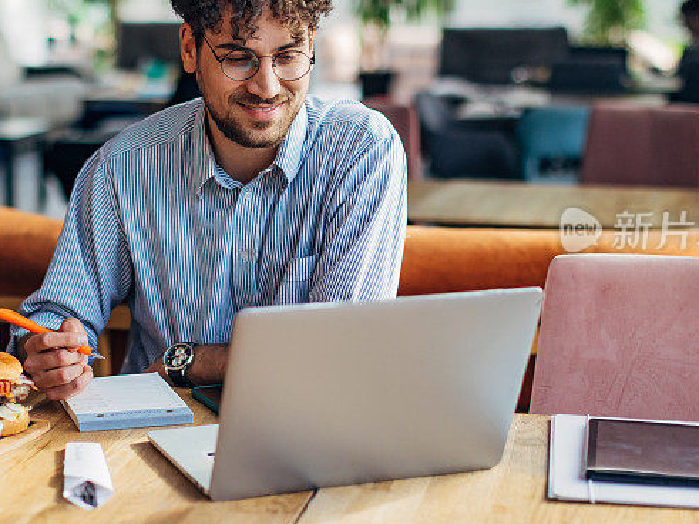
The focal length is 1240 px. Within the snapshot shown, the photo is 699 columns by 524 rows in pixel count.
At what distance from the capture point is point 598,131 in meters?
4.90

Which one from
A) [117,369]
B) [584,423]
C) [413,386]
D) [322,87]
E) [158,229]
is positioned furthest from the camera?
[322,87]

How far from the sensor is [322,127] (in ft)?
7.25

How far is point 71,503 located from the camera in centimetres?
151

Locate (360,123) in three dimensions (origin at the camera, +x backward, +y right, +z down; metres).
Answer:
(-2.20, 0.02, -0.25)

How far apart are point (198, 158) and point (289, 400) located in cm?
85

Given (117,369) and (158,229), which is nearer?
(158,229)

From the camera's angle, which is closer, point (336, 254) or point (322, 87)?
point (336, 254)

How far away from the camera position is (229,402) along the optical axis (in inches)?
55.4

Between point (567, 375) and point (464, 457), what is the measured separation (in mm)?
622

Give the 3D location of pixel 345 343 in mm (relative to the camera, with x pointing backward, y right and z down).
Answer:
(-1427, -5, 94)

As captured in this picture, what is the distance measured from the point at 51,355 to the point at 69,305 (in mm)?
326

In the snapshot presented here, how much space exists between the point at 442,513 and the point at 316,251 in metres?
0.77

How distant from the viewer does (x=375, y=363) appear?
4.76ft

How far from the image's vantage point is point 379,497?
1.55m

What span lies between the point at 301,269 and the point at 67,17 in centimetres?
1135

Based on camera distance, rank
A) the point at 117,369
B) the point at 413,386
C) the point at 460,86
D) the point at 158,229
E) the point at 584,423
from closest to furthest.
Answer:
the point at 413,386
the point at 584,423
the point at 158,229
the point at 117,369
the point at 460,86

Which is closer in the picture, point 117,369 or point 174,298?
point 174,298

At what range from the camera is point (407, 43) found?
12.8 meters

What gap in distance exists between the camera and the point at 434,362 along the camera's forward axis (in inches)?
58.2

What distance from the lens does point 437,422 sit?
1.56 meters

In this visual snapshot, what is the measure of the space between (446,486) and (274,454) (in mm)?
241

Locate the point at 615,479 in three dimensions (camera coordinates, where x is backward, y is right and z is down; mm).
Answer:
(-1611, 340, 278)
